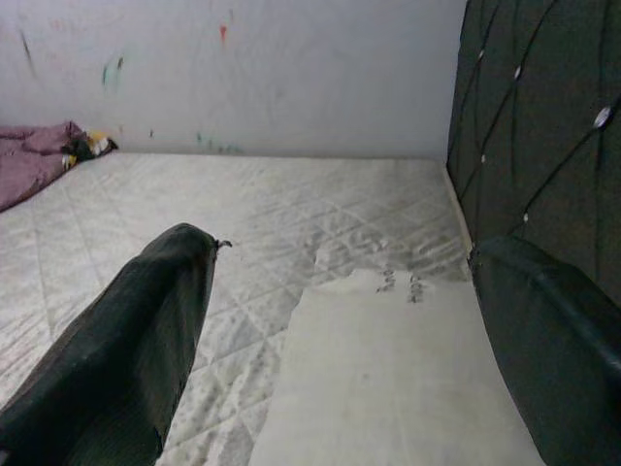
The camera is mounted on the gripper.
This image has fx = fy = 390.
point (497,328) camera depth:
9 centimetres
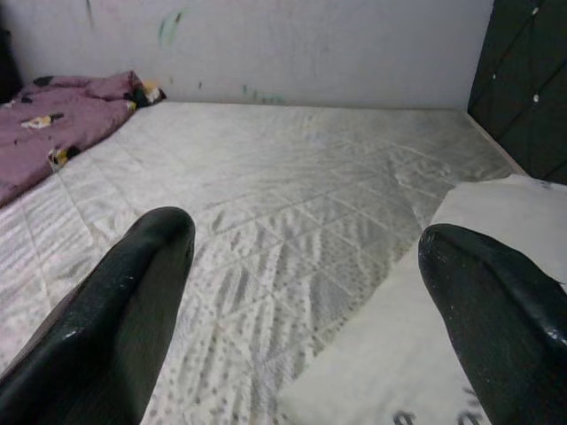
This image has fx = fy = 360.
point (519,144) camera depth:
92 centimetres
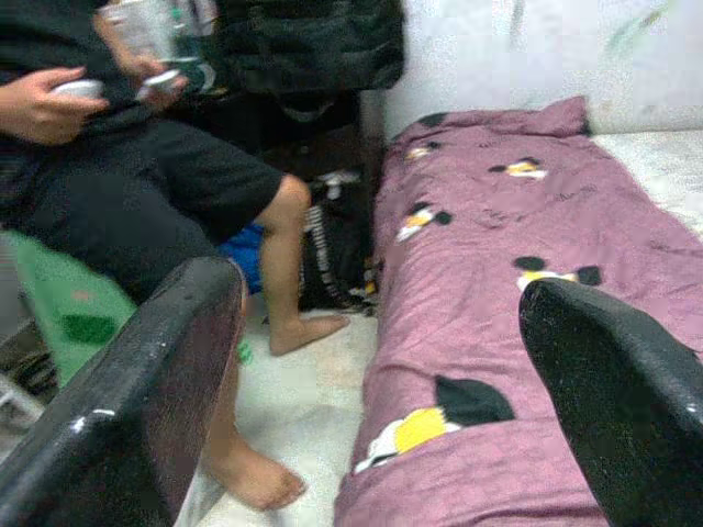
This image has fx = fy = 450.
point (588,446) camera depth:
8 centimetres
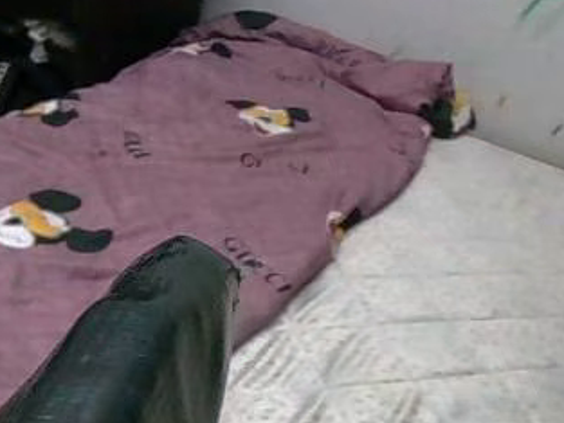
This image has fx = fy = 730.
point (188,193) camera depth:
90 centimetres
